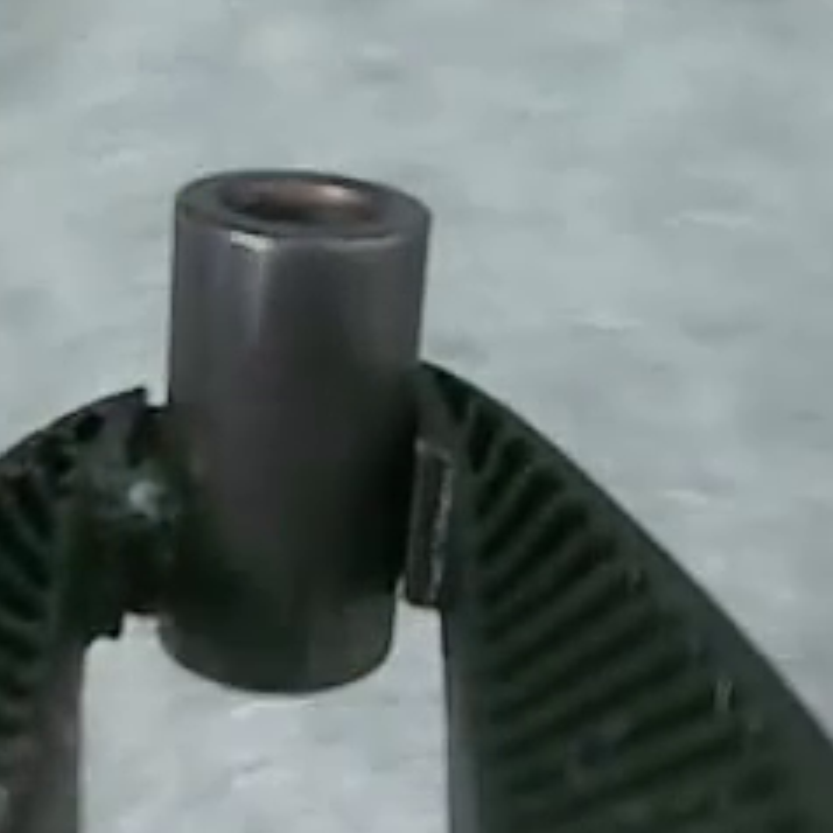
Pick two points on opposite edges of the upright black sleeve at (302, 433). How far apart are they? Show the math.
Real size ≈ 1.9 cm
Edge pixels: (161, 426), (413, 440)
Size in pixels = √((413 − 161)² + (440 − 426)²) = 252 px
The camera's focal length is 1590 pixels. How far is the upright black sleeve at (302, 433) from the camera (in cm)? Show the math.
Depth = focal length × real size ÷ size in pixels = 1590 × 1.9 ÷ 252 = 12.0 cm
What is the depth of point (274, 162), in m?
0.262
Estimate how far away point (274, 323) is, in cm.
11.4
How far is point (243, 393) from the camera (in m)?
0.116
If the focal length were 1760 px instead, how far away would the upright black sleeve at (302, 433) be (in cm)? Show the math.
Depth = focal length × real size ÷ size in pixels = 1760 × 1.9 ÷ 252 = 13.3 cm
